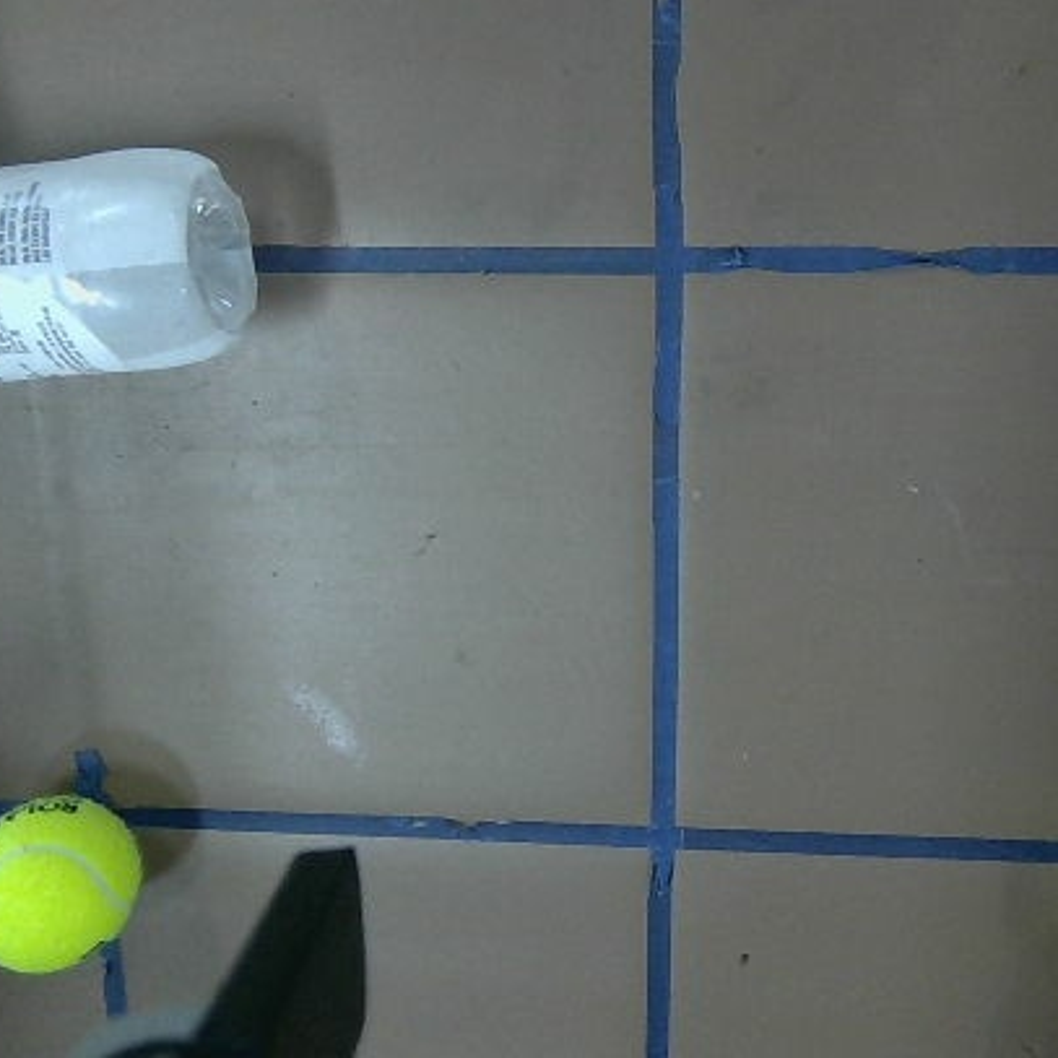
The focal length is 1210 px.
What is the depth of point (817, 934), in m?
0.51
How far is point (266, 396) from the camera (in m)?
0.47
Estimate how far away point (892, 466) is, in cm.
45.8
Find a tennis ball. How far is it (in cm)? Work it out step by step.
Position in the image: (45, 887)
Opposite edges: (3, 818), (91, 950)
Size in the image = sqrt((91 - 3)**2 + (950 - 818)**2) = 159 px
True size ~ 6.2 cm
Depth = focal length * true size / size in the image = 1210 * 6.2 / 159 = 47.2 cm
